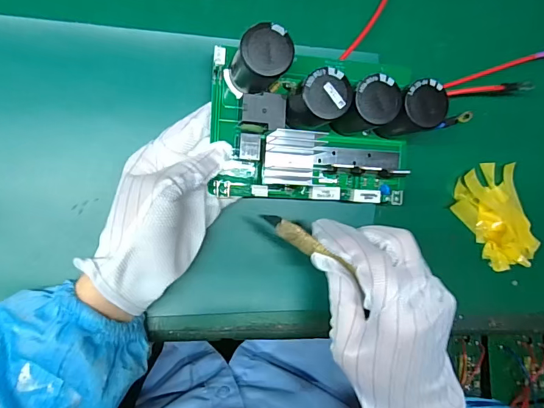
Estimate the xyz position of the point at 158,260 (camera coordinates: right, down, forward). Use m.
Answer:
(-0.073, 0.036, 0.264)

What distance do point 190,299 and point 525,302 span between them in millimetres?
304

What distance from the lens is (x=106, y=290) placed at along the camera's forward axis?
0.249 m

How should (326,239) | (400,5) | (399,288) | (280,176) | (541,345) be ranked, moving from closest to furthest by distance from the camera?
(399,288), (326,239), (280,176), (400,5), (541,345)

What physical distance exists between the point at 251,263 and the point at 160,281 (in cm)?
8.1

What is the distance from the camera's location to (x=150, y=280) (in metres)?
0.269

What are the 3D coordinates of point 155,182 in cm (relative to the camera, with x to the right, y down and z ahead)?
(-7.2, -1.3, 25.4)

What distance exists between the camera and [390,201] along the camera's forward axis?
1.113 feet

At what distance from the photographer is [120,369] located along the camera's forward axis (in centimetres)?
26.2

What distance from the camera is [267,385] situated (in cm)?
40.0

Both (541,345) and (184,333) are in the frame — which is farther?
(541,345)

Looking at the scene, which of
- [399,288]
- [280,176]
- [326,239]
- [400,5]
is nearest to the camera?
[399,288]

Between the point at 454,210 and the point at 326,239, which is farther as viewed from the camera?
the point at 454,210

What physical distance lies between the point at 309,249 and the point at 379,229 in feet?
0.160

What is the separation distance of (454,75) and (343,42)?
0.107m

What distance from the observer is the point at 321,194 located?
1.036 ft

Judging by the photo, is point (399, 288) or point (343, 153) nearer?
point (399, 288)

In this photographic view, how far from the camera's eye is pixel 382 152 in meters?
0.338

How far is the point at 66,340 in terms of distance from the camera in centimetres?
24.3

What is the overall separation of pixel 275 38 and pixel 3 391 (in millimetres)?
281

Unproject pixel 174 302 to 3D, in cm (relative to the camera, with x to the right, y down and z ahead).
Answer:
(-7.6, 7.7, 31.9)

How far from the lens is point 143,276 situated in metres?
0.265

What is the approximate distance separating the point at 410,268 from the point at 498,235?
0.502 feet
